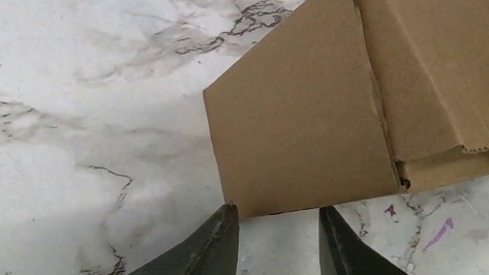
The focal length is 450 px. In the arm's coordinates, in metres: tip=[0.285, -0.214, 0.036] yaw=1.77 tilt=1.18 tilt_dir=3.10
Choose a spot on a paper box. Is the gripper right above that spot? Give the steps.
Paper box: pixel (301, 122)
Spot straight below the gripper: (277, 214)
Gap right in the picture ≈ -0.012 m (measured parallel to the ground, though from here the point appears right of the landing spot)
Gap up in the picture ≈ 0.020 m
Picture right, in the arm's axes = (cos(yaw), sin(yaw)) = (cos(1.77), sin(1.77)) = (-0.198, 0.980)
Picture up, in the arm's axes = (-sin(yaw), cos(yaw)) = (-0.980, -0.198)
Move = gap right × picture right + gap up × picture up = -0.012 × (-0.198, 0.980) + 0.020 × (-0.980, -0.198) = (-0.017, -0.016) m
Target = tip + move = (0.285, -0.214) + (-0.017, -0.016) = (0.268, -0.230) m
Distance to move = √((-0.017)² + (-0.016)²) = 0.023 m
Lined up (within 0.02 m)? 0.023 ≥ 0.02, so no
